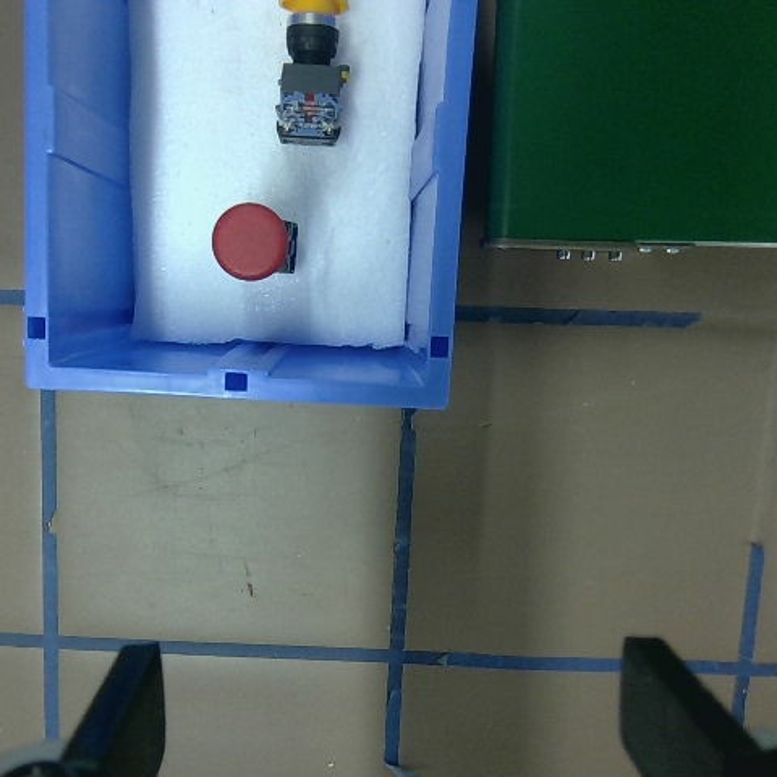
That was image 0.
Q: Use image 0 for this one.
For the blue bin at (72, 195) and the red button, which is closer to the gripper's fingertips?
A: The red button.
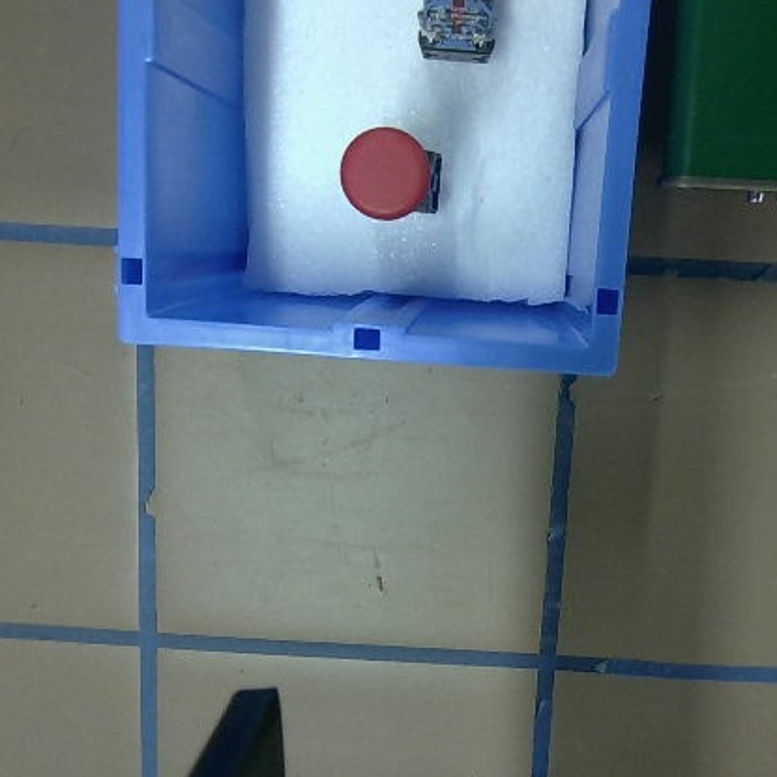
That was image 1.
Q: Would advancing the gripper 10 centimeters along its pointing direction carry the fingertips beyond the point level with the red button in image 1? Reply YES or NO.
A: NO.
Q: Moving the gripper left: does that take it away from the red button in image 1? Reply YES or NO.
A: NO.
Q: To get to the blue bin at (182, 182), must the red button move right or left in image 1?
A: Left.
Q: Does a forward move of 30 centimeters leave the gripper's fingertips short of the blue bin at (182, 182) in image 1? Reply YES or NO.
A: NO.
